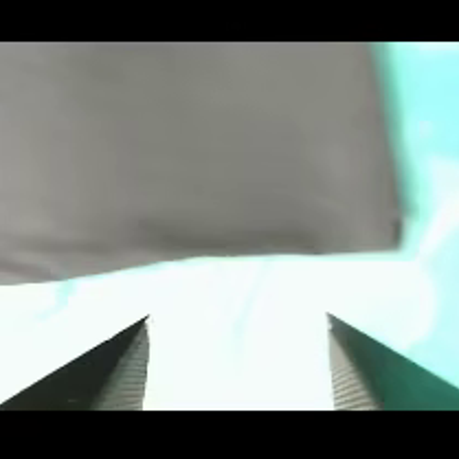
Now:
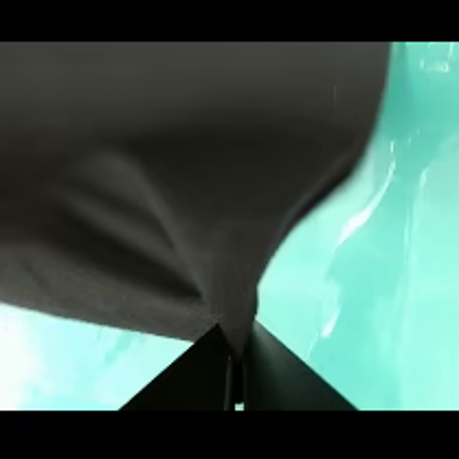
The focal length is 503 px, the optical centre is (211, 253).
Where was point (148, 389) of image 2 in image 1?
on the gripper
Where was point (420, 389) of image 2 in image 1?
out of view
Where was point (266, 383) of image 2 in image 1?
on the gripper
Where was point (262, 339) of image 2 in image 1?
on the gripper
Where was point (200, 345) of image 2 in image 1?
on the gripper
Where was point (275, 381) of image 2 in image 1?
on the gripper
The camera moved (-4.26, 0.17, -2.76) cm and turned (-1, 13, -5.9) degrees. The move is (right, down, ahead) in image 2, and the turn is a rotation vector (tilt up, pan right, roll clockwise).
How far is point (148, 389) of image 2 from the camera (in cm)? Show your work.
Match in image 1: it moves with the camera, so can't triangulate
Depth by eye ≈ 11.5 cm
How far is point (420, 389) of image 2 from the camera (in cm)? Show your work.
Match in image 1: out of view, so can't triangulate
Depth by eye ≈ 32.9 cm
